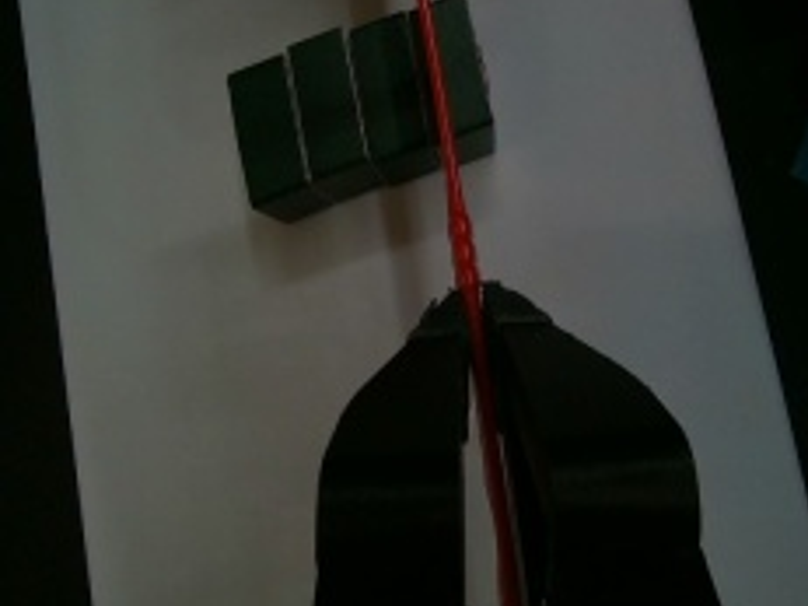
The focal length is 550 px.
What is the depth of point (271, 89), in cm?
16.5
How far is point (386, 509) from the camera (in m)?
0.071
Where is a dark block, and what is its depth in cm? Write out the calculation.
Location: (341, 166)
Opposite edges: (303, 123), (357, 109)
Span in the image = √((357 − 303)² + (123 − 109)²) = 56 px
Actual span ≈ 1.7 cm
Distance from the camera = focal length × actual span ÷ span in the image = 550 × 1.7 ÷ 56 = 16.7 cm
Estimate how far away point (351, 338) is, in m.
0.191
